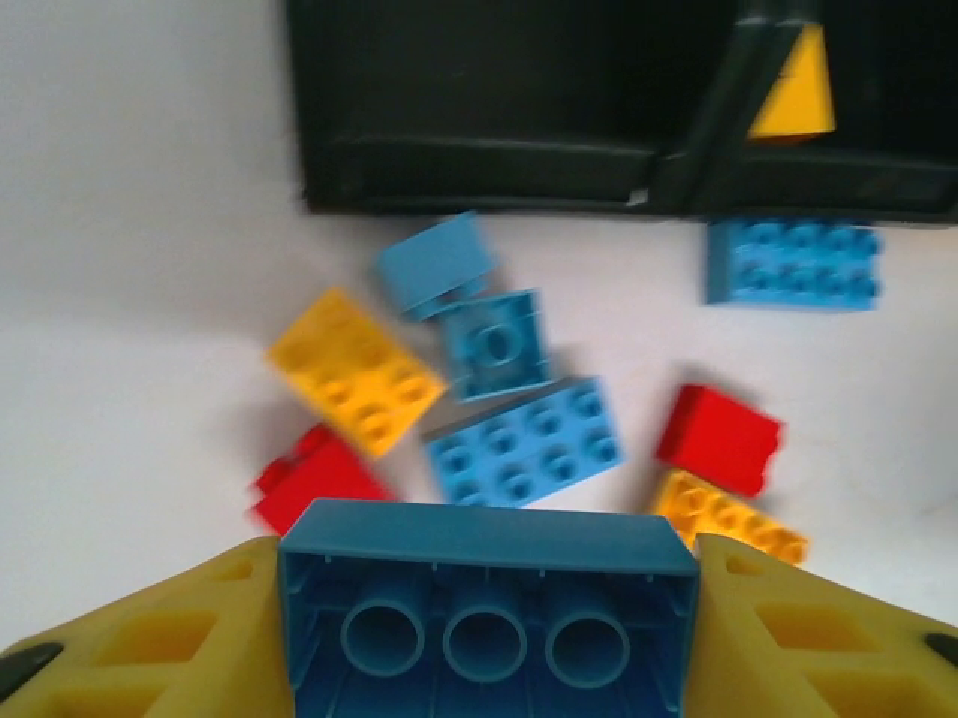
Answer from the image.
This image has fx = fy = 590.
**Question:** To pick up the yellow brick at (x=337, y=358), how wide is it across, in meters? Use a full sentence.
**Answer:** The real-world width of the yellow brick at (x=337, y=358) is close to 0.031 meters.

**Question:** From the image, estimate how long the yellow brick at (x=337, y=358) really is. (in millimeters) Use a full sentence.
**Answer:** At full length, the yellow brick at (x=337, y=358) measures close to 47 millimeters.

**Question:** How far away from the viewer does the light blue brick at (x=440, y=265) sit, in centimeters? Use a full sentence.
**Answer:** Along the camera's viewing axis, the light blue brick at (x=440, y=265) is 17.6 centimeters out.

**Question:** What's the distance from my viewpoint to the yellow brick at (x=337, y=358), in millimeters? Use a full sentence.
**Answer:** Along the camera's viewing axis, the yellow brick at (x=337, y=358) is 180 millimeters out.

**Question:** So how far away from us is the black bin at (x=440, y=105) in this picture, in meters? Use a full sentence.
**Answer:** The black bin at (x=440, y=105) has a depth from the camera of 0.205 meters.

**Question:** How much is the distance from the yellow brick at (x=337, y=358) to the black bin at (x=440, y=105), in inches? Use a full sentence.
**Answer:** The segment joining the yellow brick at (x=337, y=358) and the black bin at (x=440, y=105) has a length of 3.8 inches.

